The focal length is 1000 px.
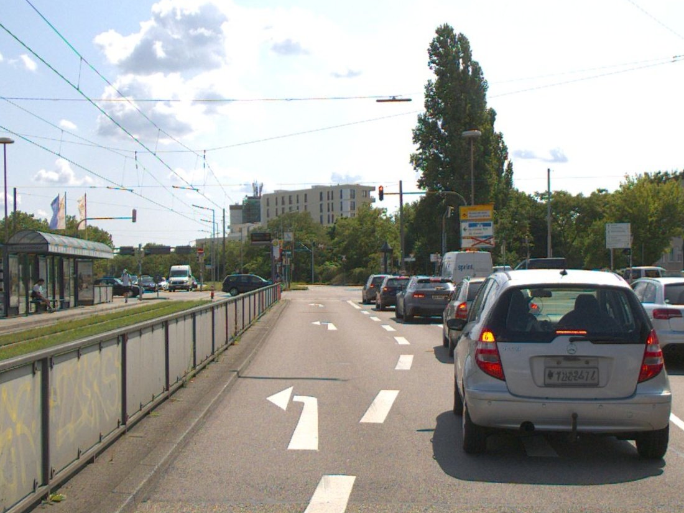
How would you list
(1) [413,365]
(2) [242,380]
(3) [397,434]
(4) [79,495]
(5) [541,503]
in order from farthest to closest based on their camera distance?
(1) [413,365], (2) [242,380], (3) [397,434], (5) [541,503], (4) [79,495]

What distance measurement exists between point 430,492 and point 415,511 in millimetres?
431

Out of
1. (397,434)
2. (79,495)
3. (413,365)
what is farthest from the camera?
(413,365)

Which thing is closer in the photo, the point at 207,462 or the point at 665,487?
the point at 665,487

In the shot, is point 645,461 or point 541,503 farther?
point 645,461

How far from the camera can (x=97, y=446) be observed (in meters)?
7.71

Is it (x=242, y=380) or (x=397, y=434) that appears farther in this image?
(x=242, y=380)

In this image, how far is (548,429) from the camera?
8079mm

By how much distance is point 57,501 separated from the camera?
628cm

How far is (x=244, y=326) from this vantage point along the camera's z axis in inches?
948

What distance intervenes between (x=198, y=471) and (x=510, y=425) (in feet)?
8.40

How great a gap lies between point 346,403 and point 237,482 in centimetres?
484

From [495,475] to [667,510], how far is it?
1.44 metres

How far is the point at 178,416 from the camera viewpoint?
10.2m

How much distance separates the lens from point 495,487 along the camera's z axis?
7.37 metres

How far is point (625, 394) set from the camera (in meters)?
8.05

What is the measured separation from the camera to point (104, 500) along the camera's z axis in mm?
6477

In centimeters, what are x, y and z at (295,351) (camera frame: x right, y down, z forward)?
(-94, 183, 2029)

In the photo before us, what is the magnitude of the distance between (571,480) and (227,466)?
2.69 meters

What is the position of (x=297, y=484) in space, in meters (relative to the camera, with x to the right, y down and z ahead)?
(-0.33, 1.61, 7.38)

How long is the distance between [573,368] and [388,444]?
1.99 m

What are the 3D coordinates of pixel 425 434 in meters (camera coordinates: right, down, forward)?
(0.83, 1.69, 9.93)

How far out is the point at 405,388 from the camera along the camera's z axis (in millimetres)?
13704
